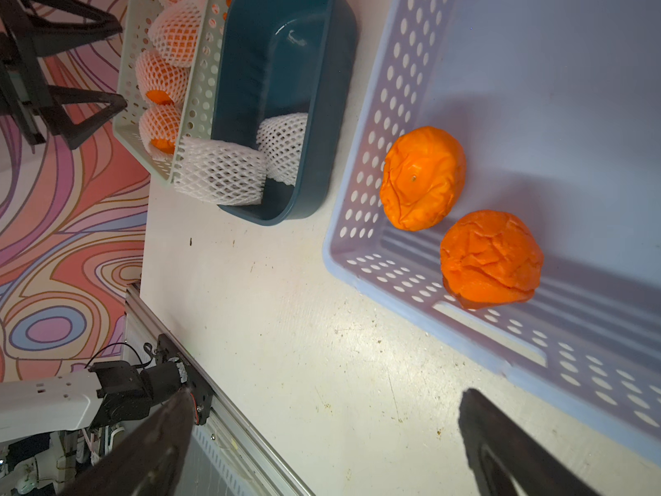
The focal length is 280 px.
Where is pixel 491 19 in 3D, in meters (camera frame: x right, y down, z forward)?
(0.131, -0.173, 0.225)

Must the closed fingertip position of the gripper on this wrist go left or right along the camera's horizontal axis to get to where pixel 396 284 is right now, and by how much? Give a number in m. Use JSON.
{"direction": "right", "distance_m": 0.051}

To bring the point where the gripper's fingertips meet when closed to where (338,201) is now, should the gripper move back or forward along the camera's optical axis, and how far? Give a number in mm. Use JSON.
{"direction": "forward", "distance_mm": 127}

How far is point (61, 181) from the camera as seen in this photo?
56.2 cm

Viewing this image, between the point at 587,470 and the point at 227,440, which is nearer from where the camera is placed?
the point at 587,470

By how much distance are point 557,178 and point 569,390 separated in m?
0.14

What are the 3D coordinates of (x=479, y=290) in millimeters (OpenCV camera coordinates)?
(98, 26, 182)

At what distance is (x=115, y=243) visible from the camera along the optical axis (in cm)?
66.5

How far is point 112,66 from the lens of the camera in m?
0.57

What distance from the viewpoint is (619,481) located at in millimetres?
193

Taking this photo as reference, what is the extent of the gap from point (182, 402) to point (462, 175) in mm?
217

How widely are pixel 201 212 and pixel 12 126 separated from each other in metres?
0.37

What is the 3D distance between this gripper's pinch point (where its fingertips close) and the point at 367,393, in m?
0.24

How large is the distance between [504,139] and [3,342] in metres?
0.92

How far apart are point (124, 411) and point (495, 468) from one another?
0.56 metres

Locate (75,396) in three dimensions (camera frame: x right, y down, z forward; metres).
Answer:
(-0.365, 0.198, 0.395)

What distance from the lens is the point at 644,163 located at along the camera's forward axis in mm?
179

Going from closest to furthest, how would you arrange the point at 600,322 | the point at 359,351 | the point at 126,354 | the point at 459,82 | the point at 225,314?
the point at 600,322, the point at 459,82, the point at 359,351, the point at 225,314, the point at 126,354

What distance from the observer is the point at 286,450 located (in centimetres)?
38.3

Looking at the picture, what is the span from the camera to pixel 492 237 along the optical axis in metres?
0.18

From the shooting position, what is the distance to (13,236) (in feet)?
1.75

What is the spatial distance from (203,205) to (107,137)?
31.8 centimetres

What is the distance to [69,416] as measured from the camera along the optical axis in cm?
39.1

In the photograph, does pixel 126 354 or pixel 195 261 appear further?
pixel 126 354

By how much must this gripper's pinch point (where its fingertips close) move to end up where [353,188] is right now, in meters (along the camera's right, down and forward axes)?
(0.018, -0.095, 0.130)

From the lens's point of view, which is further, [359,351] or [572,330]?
[359,351]

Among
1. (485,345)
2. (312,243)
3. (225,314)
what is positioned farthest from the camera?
(225,314)
